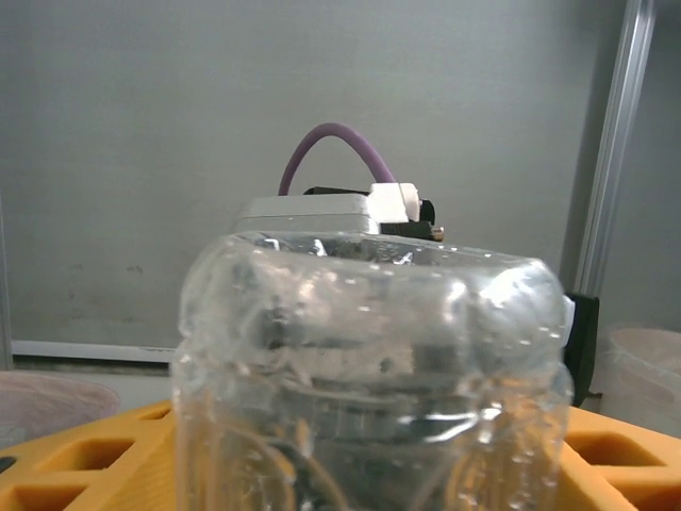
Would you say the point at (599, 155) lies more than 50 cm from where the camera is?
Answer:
Yes.
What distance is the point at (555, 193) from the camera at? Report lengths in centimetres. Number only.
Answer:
77.4
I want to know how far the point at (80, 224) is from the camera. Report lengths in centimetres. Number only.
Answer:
75.2
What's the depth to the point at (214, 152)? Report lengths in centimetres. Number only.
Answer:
73.7
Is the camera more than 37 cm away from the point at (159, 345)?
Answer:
Yes.
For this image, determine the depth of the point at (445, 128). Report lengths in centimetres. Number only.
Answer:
74.3
